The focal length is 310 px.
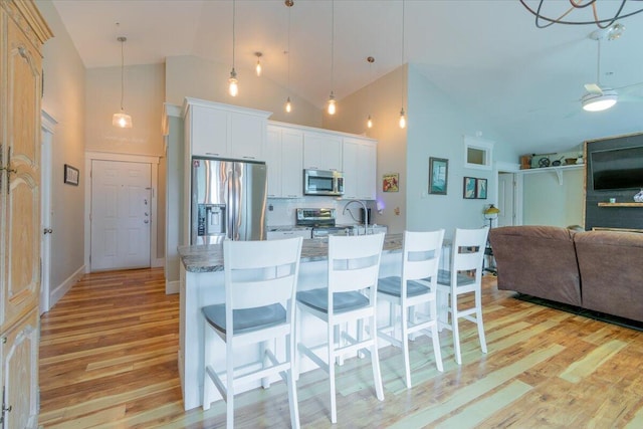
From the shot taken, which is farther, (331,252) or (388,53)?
(388,53)

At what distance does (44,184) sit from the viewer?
3.40 metres

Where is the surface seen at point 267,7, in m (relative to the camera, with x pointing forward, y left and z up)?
(3.83, 0.67, 2.59)

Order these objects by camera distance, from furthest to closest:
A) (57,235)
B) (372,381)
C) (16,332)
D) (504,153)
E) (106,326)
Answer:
1. (504,153)
2. (57,235)
3. (106,326)
4. (372,381)
5. (16,332)

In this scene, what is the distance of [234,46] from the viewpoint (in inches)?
184

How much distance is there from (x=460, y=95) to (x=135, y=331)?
5709 millimetres

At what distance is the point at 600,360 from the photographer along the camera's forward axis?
2393 millimetres

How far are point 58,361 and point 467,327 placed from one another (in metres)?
3.47

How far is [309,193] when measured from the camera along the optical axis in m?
4.87

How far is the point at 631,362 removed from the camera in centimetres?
237

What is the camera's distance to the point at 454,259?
7.55 feet

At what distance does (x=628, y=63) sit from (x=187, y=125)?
18.8ft

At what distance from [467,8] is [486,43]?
2.28 feet

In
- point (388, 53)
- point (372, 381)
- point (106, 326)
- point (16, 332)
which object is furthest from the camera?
point (388, 53)

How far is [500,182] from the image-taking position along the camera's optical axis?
786 centimetres

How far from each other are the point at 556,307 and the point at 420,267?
8.53ft

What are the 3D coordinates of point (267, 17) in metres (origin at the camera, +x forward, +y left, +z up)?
(4.01, 0.70, 2.58)

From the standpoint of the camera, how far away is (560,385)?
6.77 ft

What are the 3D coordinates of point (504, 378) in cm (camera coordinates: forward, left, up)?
(214, -128, -114)

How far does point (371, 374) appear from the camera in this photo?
218 centimetres

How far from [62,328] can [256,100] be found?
14.0ft

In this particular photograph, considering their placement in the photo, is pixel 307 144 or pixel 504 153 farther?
pixel 504 153
